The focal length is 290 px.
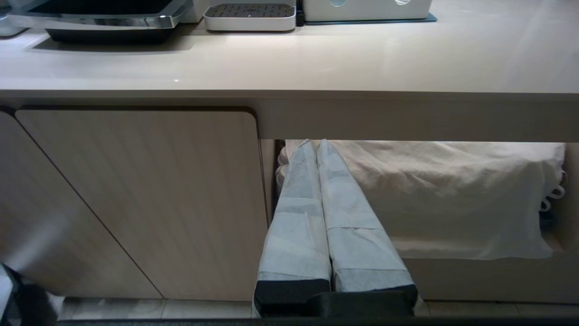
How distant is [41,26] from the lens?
522mm

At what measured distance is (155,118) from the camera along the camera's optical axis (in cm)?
48.2

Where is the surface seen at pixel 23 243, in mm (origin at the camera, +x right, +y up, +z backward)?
(-748, -216, -823)

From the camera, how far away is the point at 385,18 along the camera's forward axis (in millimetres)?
644

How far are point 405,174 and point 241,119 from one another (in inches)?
19.18

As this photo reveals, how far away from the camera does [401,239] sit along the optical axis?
32.15 inches

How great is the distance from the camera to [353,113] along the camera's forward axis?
0.477m

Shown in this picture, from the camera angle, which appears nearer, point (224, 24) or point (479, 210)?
point (224, 24)

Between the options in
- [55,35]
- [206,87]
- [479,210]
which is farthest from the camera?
[479,210]

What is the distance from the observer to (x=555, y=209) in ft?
2.660

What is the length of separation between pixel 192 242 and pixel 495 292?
1013 mm

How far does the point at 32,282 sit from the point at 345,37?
1.291 meters

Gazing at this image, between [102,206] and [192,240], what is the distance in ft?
0.733

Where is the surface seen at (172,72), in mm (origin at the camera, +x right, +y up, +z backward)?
(-196, 158, -491)

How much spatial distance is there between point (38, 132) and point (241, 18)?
0.429m

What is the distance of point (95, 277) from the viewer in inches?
38.00

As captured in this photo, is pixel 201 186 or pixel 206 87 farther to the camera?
pixel 201 186

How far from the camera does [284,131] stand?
50.9cm

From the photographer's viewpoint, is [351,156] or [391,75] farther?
[351,156]

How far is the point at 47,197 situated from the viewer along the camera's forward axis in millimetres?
657

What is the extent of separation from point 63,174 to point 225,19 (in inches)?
17.96

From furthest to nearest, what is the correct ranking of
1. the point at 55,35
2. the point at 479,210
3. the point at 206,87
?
the point at 479,210 > the point at 55,35 > the point at 206,87

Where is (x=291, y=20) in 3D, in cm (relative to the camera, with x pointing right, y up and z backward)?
(0.3, 29.9, -59.7)
